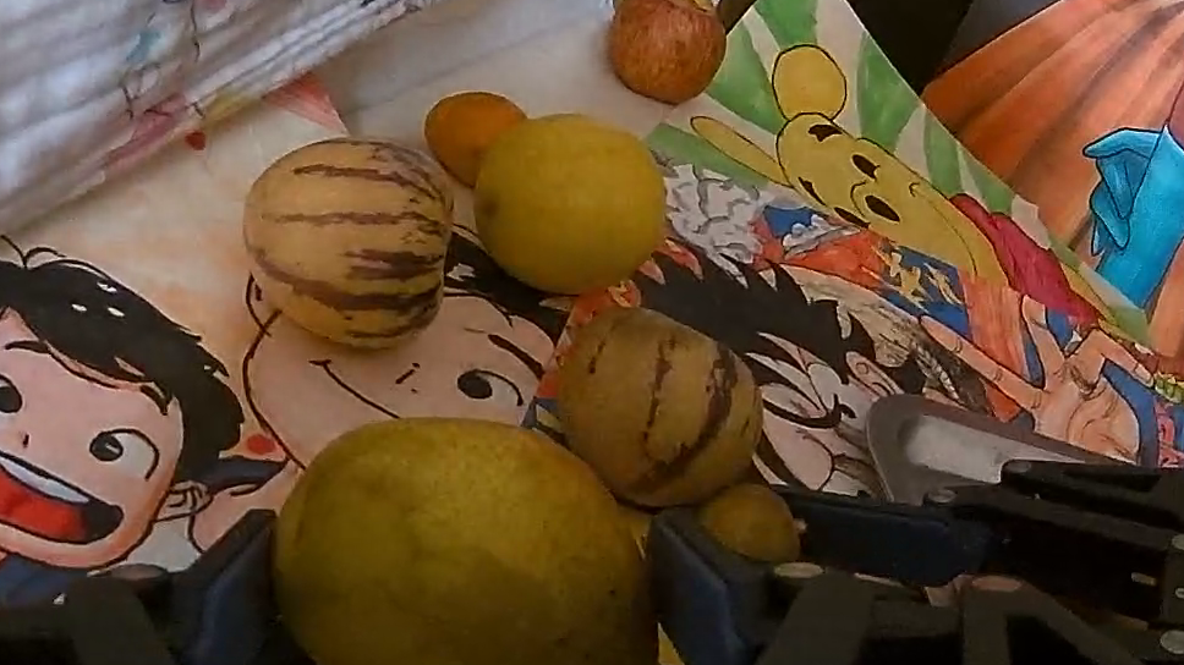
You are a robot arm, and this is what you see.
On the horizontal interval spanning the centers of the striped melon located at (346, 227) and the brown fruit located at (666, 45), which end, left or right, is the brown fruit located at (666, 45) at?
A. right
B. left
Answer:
A
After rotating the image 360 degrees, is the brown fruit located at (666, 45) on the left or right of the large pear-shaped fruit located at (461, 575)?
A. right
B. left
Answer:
A
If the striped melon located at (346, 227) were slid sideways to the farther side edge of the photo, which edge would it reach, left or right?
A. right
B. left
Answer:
A
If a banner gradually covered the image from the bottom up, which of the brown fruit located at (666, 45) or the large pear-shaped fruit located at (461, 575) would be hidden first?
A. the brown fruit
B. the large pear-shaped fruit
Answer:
B
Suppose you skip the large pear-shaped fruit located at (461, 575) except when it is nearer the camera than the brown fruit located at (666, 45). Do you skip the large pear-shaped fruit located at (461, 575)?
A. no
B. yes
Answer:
A
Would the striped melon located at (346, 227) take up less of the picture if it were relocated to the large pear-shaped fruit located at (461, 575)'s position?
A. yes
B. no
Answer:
B
